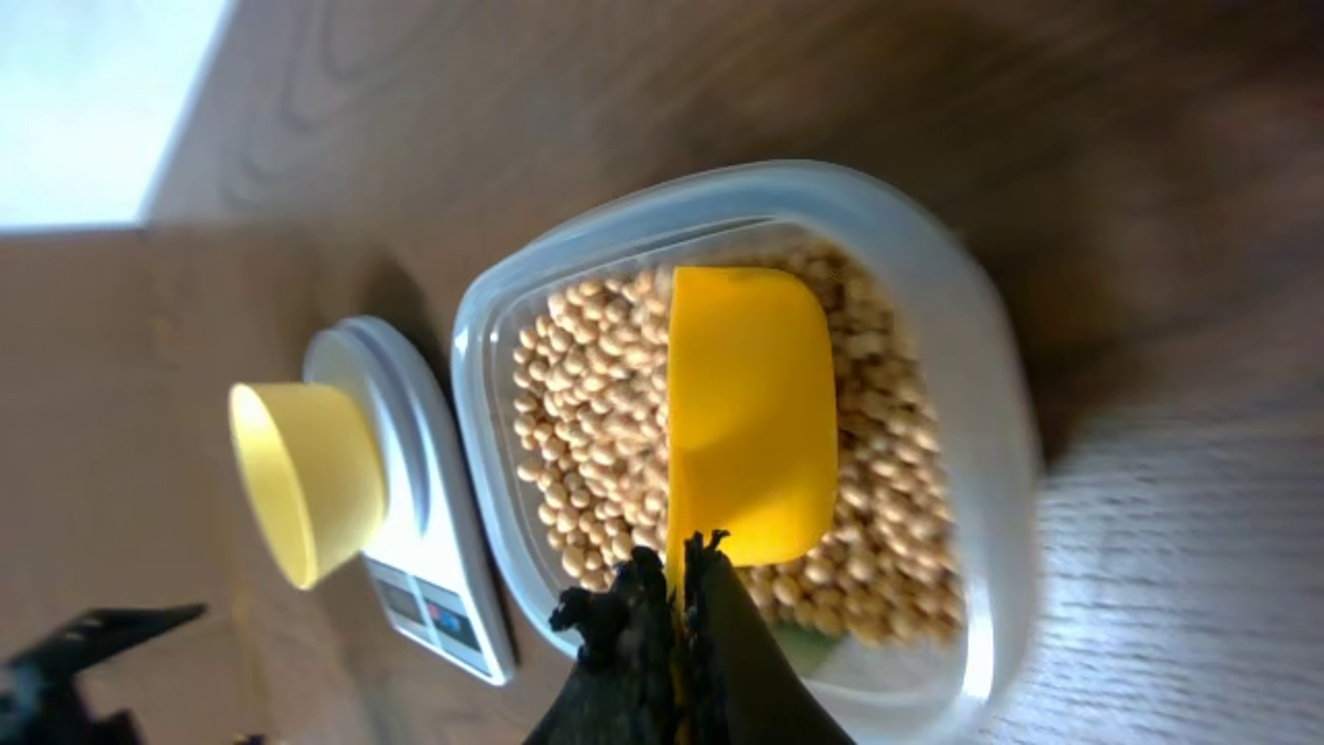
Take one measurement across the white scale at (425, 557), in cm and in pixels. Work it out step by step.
Actual size: about 22.2 cm
Edges: (352, 319), (469, 671)
Size in pixels = sqrt((469 - 352)^2 + (671 - 319)^2) = 371 px
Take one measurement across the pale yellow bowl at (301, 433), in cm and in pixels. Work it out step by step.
Actual size: about 10.1 cm
Edges: (284, 384), (343, 561)
Size in pixels = sqrt((343 - 284)^2 + (561 - 384)^2) = 187 px
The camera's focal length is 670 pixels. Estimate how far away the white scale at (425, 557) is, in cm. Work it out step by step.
Depth = focal length * actual size / size in pixels = 670 * 22.2 / 371 = 40.1 cm
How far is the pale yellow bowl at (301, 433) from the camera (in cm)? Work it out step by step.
Depth = focal length * actual size / size in pixels = 670 * 10.1 / 187 = 36.2 cm
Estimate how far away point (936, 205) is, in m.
0.168
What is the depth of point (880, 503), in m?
0.142
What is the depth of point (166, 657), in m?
0.980
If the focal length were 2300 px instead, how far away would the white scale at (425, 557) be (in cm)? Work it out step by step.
Depth = focal length * actual size / size in pixels = 2300 * 22.2 / 371 = 137.6 cm
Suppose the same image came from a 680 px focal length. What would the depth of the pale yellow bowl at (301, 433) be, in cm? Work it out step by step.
Depth = focal length * actual size / size in pixels = 680 * 10.1 / 187 = 36.7 cm
